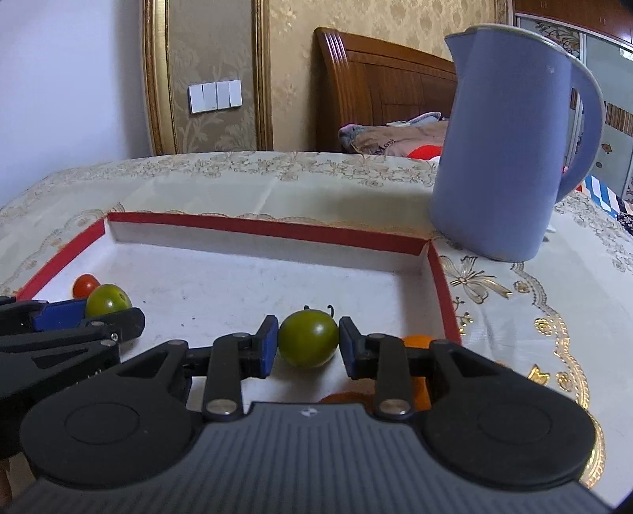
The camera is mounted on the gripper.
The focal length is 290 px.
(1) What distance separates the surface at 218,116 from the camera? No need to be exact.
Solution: 0.84 metres
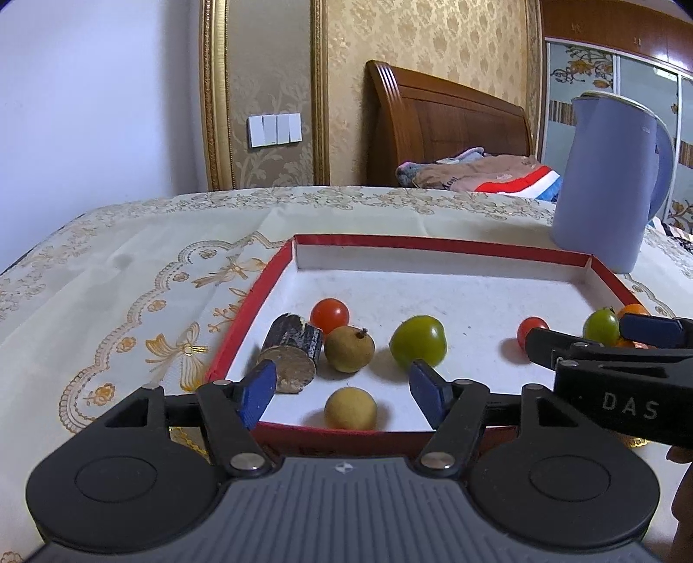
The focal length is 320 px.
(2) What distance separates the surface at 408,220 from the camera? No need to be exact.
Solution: 0.42 metres
